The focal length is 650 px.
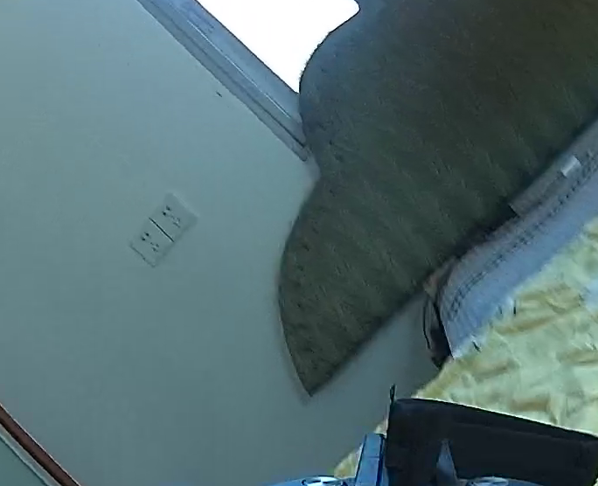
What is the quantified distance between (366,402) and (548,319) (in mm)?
1003

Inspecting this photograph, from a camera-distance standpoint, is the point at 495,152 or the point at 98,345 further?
the point at 98,345

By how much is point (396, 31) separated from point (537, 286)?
0.870 meters

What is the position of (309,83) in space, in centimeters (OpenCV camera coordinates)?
(1.6, -36.3, 146.6)

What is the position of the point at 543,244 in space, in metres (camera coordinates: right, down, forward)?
(0.376, -0.001, 0.965)

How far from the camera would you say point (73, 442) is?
5.739 ft

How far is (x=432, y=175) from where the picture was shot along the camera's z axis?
143.8 cm

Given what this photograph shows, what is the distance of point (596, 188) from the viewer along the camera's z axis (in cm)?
94.5

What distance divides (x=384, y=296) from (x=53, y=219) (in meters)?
0.891

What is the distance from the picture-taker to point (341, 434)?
5.209ft

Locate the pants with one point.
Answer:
[498, 442]

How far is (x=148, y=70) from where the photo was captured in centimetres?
157.2

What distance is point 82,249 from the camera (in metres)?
1.664

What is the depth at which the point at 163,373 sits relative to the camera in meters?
1.666

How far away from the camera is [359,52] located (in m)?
1.434

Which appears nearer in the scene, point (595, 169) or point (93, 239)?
point (595, 169)

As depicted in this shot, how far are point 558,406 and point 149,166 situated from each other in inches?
51.87

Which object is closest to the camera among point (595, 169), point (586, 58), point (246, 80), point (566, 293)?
point (566, 293)
